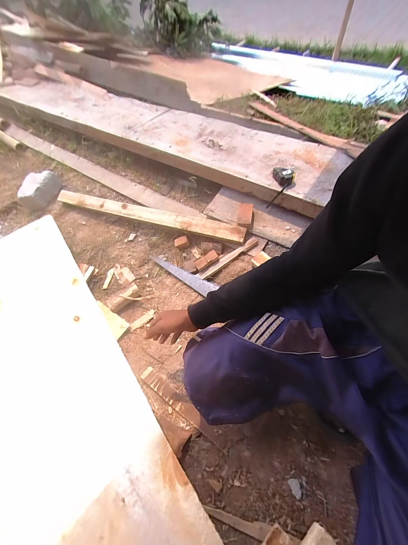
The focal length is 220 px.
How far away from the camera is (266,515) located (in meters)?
0.492

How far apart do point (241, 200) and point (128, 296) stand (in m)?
0.607

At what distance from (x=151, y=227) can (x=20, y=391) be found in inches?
27.90

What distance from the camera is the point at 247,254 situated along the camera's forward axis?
851 millimetres

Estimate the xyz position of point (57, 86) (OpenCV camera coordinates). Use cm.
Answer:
(-116.2, -147.4, 176.1)

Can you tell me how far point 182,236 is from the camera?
0.940m

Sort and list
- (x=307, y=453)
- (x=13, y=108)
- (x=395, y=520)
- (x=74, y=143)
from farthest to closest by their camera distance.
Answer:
1. (x=13, y=108)
2. (x=74, y=143)
3. (x=307, y=453)
4. (x=395, y=520)

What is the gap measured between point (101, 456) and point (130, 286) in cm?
53.5

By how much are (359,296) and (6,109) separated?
2592mm

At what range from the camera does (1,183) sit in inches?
53.08

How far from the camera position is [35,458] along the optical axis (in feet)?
1.545

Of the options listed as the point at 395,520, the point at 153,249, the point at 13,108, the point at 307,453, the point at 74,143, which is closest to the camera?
the point at 395,520

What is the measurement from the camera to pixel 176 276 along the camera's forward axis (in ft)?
2.898

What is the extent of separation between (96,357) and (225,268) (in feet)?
1.634

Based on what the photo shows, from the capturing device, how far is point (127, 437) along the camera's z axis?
457 millimetres

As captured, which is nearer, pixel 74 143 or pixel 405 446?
pixel 405 446

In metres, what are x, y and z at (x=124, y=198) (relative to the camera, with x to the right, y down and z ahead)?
(-0.407, -0.381, 1.148)

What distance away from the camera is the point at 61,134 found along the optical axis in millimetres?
1439

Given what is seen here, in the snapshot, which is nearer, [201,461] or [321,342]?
[321,342]

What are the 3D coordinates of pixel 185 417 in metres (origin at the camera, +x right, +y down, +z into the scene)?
(-0.050, 0.389, 0.612)

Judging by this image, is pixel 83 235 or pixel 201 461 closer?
pixel 201 461

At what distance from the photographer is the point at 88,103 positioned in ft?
4.818

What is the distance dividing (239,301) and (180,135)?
3.461 ft
